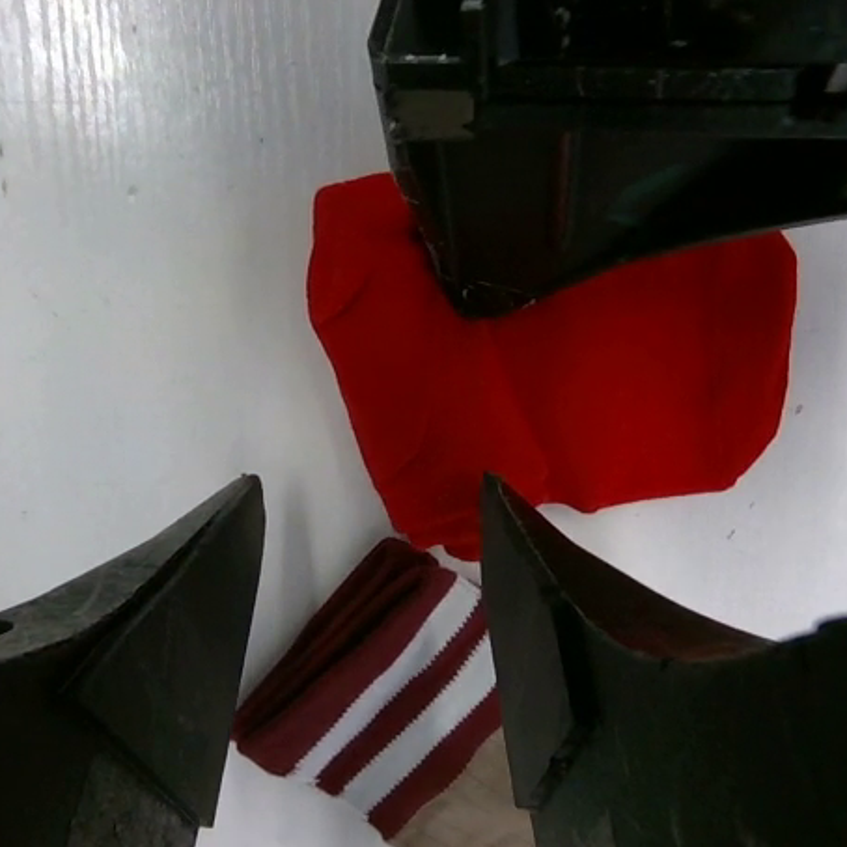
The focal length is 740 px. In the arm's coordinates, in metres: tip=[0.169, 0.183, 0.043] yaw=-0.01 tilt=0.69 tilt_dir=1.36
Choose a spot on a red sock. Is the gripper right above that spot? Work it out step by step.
Red sock: at (584, 372)
Going straight down, the gripper lands at: (351, 448)
Offset right in the image: about 0.056 m
Offset up in the image: about 0.020 m
Image right, in the arm's axes = (cos(yaw), sin(yaw)) = (cos(-0.01), sin(-0.01)) = (1.000, -0.010)
Image up, in the arm's axes = (-sin(yaw), cos(yaw)) = (0.010, 1.000)
Move = offset right * image right + offset up * image up = 0.056 * (1.000, -0.010) + 0.020 * (0.010, 1.000) = (0.056, 0.019) m
New position = tip + move = (0.169, 0.183) + (0.056, 0.019) = (0.225, 0.202) m
Distance to move = sqrt(0.056^2 + 0.019^2) = 0.059 m
Lined up (within 0.02 m)? 0.059 >= 0.02, so no
